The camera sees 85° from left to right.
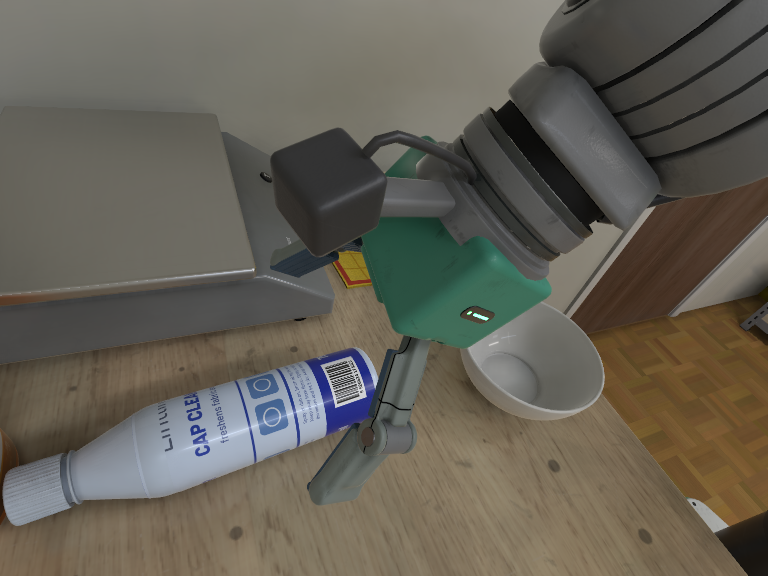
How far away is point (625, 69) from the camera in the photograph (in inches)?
4.61

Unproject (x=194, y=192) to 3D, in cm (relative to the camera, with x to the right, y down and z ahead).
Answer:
(-19.7, -9.9, 43.1)

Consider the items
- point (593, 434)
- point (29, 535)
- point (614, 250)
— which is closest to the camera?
point (29, 535)

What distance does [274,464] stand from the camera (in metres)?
0.356

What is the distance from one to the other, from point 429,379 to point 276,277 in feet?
0.639

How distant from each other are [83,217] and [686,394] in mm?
2084

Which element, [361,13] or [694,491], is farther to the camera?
[694,491]

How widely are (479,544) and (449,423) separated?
0.351ft

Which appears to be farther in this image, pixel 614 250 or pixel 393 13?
pixel 614 250

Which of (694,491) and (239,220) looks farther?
(694,491)

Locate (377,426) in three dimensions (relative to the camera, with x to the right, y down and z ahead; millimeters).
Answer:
(-3, 57, 171)

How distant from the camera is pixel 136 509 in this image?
0.313 m

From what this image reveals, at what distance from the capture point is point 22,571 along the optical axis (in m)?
0.275

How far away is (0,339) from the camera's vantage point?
33.7 centimetres

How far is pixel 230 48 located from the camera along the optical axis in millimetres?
582

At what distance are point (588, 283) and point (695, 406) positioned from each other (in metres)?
0.748

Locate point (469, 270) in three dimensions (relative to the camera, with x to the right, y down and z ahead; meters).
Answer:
(0.029, -0.006, 0.141)

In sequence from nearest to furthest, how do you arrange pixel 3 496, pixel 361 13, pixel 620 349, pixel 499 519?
pixel 3 496 → pixel 499 519 → pixel 361 13 → pixel 620 349

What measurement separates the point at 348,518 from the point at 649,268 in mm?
1674

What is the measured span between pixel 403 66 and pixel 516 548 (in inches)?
26.90

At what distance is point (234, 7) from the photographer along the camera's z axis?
1.807 feet

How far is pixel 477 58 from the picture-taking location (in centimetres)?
72.9

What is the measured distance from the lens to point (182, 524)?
31.2 centimetres
